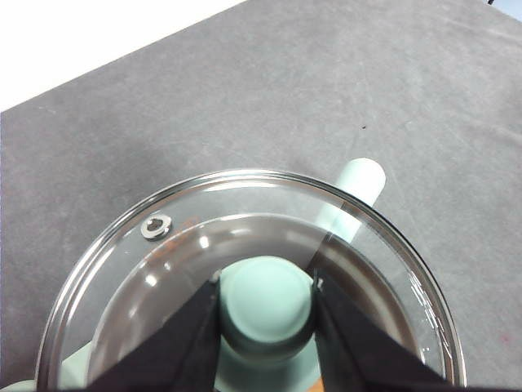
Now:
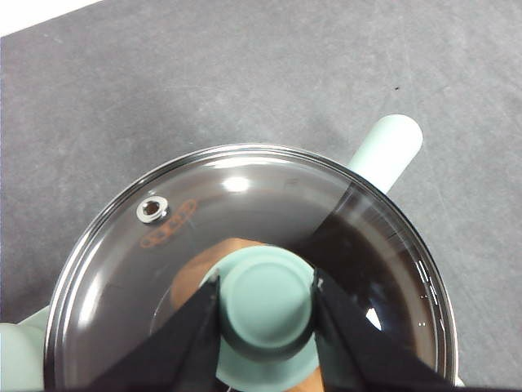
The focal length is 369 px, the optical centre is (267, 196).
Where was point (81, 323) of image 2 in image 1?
hidden
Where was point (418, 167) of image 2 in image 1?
[390, 197]
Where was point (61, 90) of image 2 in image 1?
[59, 157]
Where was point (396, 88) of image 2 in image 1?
[364, 127]
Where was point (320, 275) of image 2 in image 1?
on the gripper
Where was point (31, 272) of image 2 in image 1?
[42, 331]
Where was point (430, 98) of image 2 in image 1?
[394, 133]
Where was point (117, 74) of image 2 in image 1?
[109, 138]
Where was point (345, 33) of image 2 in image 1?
[313, 82]
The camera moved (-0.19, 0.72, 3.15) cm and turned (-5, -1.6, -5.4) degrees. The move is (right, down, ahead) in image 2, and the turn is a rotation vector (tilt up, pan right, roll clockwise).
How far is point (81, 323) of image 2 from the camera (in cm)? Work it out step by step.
Match in image 1: hidden, so can't triangulate
Depth by eye ≈ 15.2 cm
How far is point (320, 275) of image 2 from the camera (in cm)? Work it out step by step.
Match in image 1: it moves with the camera, so can't triangulate
Depth by eye ≈ 11.7 cm
